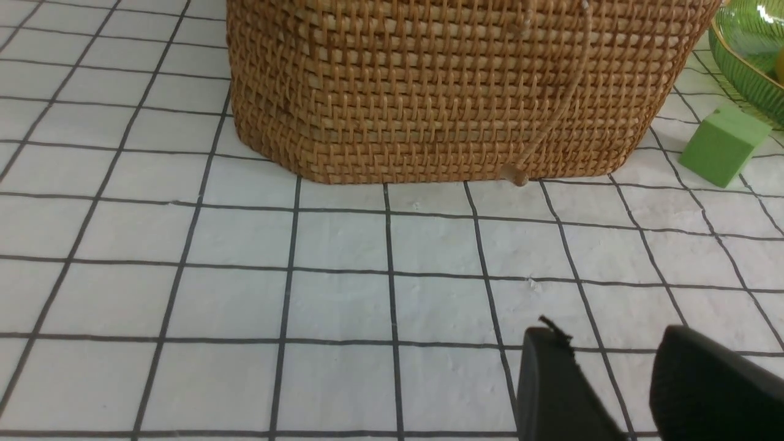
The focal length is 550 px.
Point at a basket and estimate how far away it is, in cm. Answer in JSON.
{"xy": [441, 92], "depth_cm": 26.9}
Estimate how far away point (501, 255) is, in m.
0.281
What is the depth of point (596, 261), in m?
0.289
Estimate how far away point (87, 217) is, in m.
0.262
